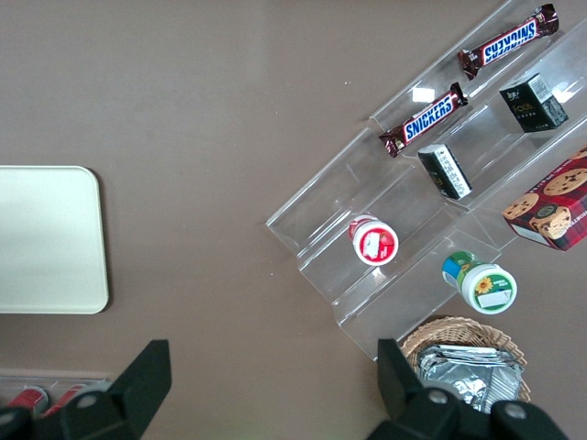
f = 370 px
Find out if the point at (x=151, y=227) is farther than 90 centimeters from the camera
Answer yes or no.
No

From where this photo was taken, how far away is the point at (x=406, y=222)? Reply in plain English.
Somewhere near 60.1 centimeters.

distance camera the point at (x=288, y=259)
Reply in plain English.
Close to 61.5 centimeters.

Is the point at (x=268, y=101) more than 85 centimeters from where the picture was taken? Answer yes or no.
No

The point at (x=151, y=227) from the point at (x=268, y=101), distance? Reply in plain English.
Best guess: 28.4 centimeters.

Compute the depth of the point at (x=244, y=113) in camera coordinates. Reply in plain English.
The camera is 57.4 centimeters from the point at (x=244, y=113).

